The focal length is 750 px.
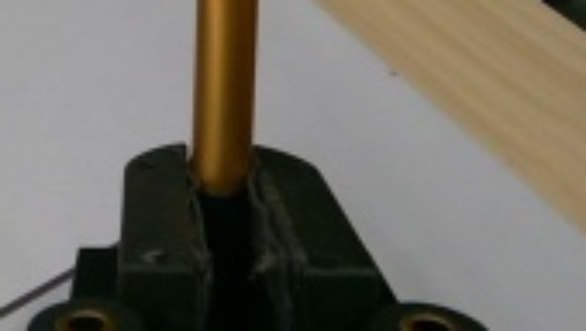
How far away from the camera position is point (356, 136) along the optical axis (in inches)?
11.54

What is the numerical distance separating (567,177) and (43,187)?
203 mm

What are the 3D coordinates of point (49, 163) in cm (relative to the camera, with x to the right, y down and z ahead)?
(-9.1, -0.1, 27.1)

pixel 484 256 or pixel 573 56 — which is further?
pixel 573 56

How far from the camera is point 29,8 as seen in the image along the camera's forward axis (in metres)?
0.315

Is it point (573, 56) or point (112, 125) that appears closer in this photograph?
point (112, 125)

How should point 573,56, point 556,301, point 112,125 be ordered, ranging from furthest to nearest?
1. point 573,56
2. point 112,125
3. point 556,301

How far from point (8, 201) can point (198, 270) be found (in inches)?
8.14

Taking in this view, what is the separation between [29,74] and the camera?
29.4 cm

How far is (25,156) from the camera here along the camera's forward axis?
0.890 feet

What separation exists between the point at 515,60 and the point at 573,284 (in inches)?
4.72

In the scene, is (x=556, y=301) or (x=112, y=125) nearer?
(x=556, y=301)

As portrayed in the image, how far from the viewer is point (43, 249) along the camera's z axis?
25.1 cm

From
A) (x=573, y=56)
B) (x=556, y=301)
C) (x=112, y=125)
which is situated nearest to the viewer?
(x=556, y=301)

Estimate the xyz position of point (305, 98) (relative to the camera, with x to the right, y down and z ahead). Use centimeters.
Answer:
(0.3, -2.6, 30.1)

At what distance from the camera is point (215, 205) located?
0.096 metres

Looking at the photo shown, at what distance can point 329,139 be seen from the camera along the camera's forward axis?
11.46 inches

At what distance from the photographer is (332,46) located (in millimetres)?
318

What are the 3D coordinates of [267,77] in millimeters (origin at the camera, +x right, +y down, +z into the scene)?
(-11, -35, 306)

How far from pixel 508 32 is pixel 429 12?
0.035m

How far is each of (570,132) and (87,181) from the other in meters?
0.197

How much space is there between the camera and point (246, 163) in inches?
3.88
